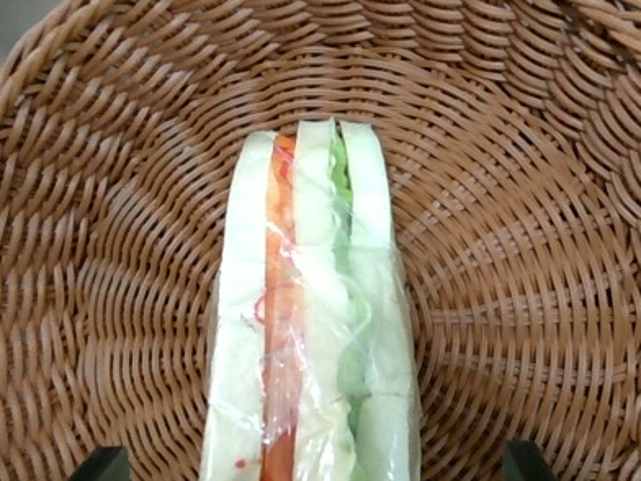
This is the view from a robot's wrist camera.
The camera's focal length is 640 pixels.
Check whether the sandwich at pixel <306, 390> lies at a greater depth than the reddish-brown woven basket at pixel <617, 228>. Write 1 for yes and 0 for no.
0
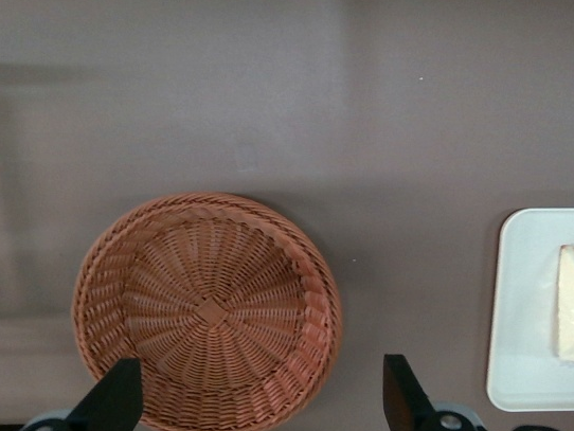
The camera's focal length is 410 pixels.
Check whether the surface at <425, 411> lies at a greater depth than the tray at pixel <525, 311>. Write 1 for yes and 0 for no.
0
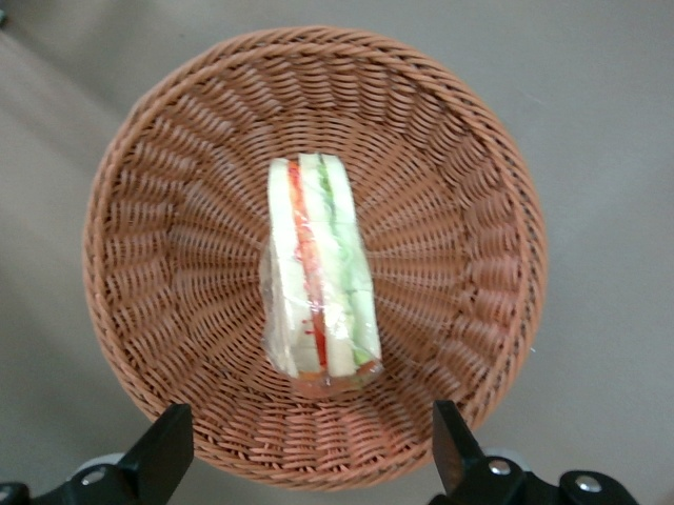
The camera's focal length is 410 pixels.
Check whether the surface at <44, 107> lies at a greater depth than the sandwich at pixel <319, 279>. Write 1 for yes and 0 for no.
1
